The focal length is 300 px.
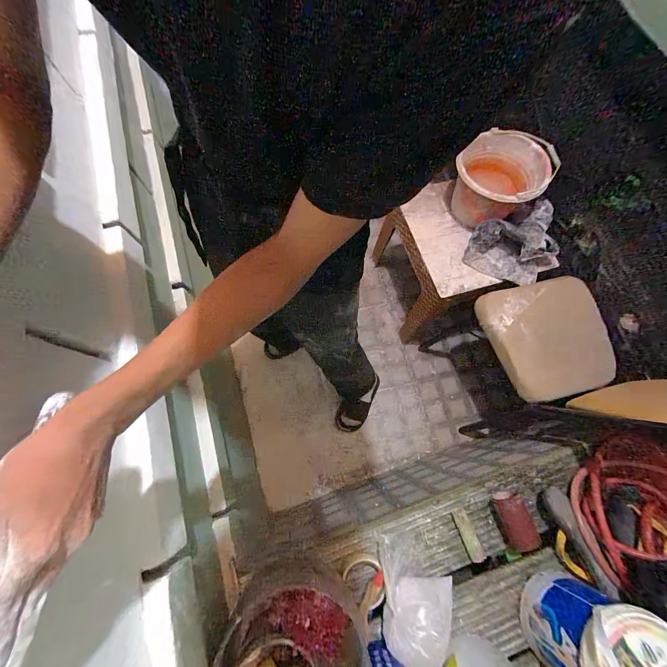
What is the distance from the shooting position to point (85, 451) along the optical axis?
0.24 m

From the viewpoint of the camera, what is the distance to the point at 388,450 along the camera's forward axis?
1214 millimetres

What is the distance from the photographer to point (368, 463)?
1.19m

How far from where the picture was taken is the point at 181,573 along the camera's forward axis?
45.7 centimetres

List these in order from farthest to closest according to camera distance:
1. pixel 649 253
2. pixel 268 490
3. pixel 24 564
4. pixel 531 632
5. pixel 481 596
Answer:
pixel 268 490
pixel 649 253
pixel 481 596
pixel 531 632
pixel 24 564

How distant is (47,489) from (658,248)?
1153mm

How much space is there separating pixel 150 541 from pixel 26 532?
0.874 ft

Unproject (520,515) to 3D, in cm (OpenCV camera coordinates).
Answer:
(43.0, 41.9, 68.2)

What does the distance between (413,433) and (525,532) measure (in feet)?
1.89

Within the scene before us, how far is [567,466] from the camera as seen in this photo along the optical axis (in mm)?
734

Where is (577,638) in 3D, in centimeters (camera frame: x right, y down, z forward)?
(40.1, 50.1, 48.6)

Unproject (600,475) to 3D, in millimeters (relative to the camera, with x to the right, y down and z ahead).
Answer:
(615, 327, 683)

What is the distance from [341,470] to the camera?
46.35 inches

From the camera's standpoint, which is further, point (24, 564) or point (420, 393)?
point (420, 393)

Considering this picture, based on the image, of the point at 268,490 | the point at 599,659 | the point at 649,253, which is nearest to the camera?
the point at 599,659

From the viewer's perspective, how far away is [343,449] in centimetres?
121.8

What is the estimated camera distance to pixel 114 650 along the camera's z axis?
0.37 meters

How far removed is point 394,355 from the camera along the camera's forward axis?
4.428ft

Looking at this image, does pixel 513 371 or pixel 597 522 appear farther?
pixel 513 371

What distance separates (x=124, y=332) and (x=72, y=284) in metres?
0.11

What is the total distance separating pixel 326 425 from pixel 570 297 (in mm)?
975

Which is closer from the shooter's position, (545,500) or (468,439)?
(545,500)

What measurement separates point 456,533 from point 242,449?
0.79 m
